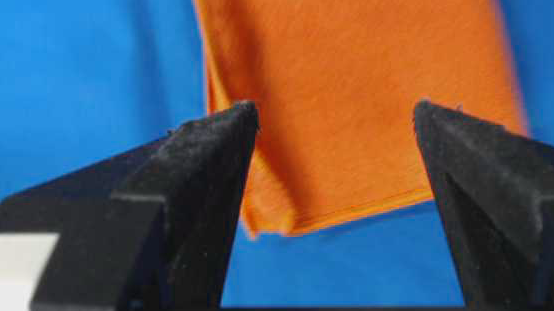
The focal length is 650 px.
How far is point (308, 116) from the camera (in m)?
0.304
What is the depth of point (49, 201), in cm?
8.5
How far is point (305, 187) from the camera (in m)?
0.296
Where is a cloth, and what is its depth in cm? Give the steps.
Pixel: (344, 14)
Endpoints: (208, 97), (500, 17)
Size in the image = √((500 − 208)² + (97 − 17)²) = 303 px
Real size ≈ 14.4 cm
Distance = focal length × real size ÷ size in the image = 650 × 14.4 ÷ 303 = 30.9 cm
